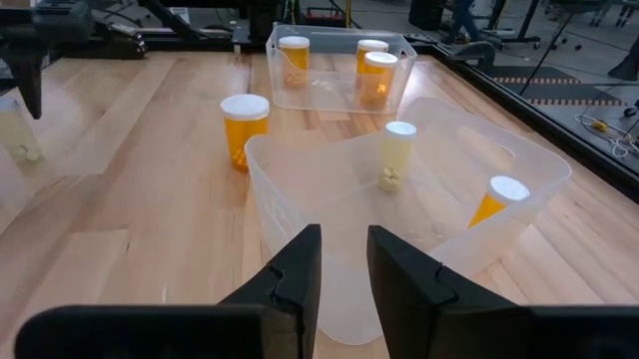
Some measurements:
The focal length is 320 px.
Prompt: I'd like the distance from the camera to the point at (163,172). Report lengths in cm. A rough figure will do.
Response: 33 centimetres

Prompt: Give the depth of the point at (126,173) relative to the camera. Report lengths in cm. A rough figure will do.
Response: 32 centimetres

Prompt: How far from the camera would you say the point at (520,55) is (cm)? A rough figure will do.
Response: 413 centimetres

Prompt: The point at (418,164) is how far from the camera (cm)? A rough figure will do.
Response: 36 centimetres

